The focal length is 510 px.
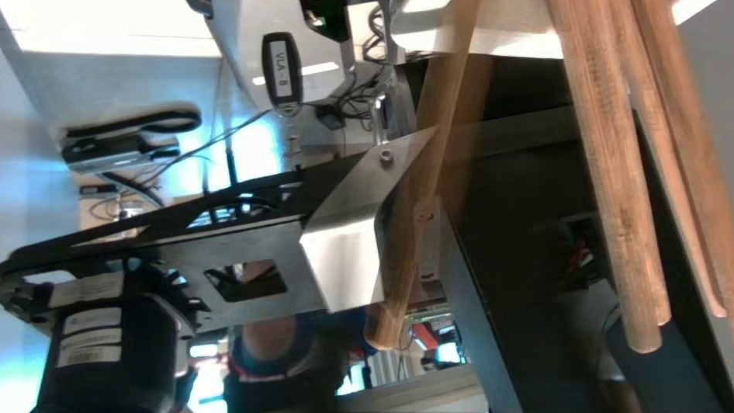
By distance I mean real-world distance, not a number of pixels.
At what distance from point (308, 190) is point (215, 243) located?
74mm

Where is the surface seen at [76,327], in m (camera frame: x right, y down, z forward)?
(-0.197, 0.082, 0.347)

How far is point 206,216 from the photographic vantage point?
0.352 metres

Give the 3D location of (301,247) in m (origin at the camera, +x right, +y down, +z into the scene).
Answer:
(-0.046, 0.029, 0.361)

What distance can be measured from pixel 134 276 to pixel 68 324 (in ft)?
0.170

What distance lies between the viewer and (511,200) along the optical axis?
0.331m

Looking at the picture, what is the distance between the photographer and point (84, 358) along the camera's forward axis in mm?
335

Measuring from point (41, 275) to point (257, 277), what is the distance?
0.151 meters

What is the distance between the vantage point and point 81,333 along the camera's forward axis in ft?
1.130

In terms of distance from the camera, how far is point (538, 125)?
13.77 inches

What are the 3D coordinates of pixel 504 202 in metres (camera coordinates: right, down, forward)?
(0.092, -0.003, 0.331)

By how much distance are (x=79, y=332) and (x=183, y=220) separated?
0.332 feet

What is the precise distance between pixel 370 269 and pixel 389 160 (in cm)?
8.3

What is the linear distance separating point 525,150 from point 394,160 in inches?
3.59

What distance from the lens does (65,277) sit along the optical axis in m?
0.364

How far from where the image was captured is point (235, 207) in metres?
0.353

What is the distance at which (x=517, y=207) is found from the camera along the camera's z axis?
0.331m

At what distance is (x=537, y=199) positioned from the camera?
1.097 feet
